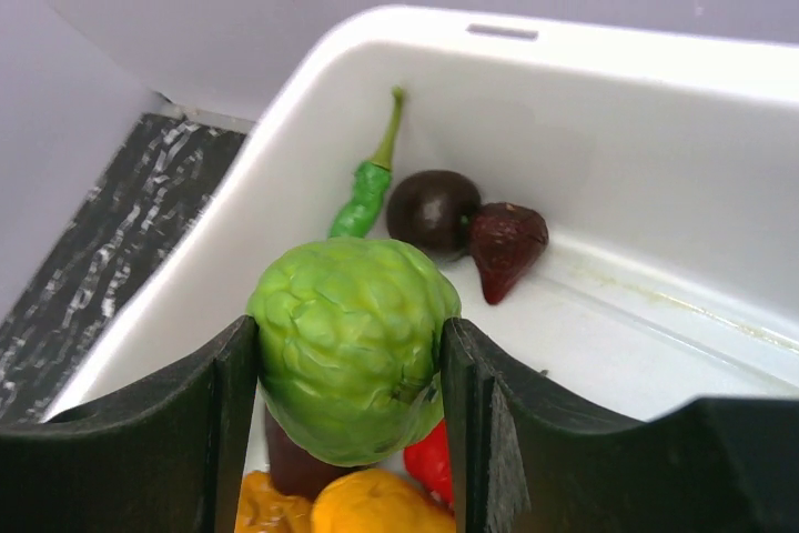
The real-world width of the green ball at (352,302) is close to 2.0 inches.
